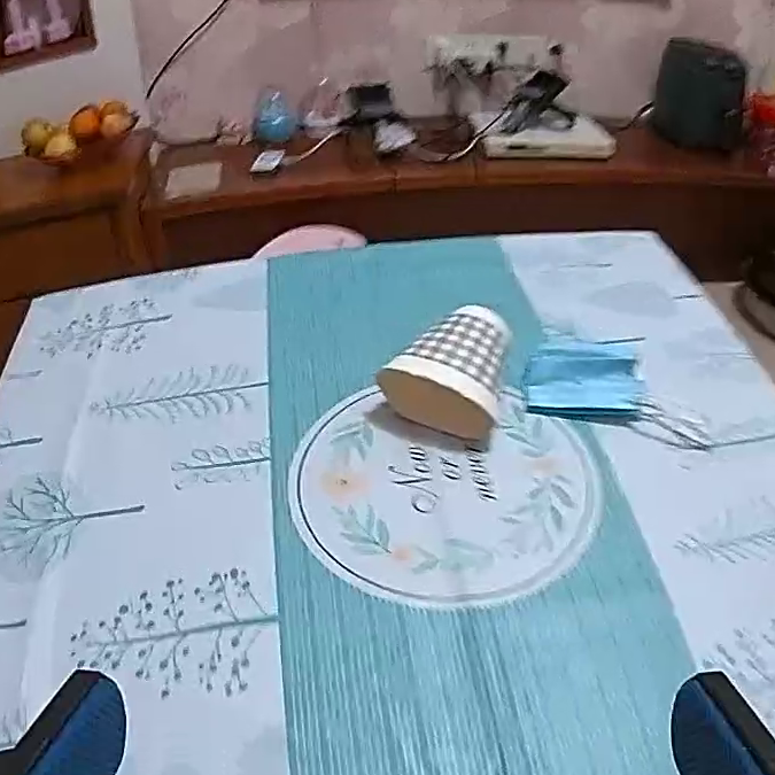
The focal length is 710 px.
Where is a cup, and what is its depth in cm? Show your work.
Location: (446, 370)
Edge pixels: (404, 348), (500, 386)
Size in the image = √((500 - 404)² + (386 - 348)²) = 103 px
Actual size ≈ 7.1 cm
Distance = focal length × actual size / size in the image = 710 × 7.1 / 103 = 48.9 cm
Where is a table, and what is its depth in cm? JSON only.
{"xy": [118, 513], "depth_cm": 45.0}
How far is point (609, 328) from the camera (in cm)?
57.5
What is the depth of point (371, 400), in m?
0.52
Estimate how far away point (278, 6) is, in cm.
144.9
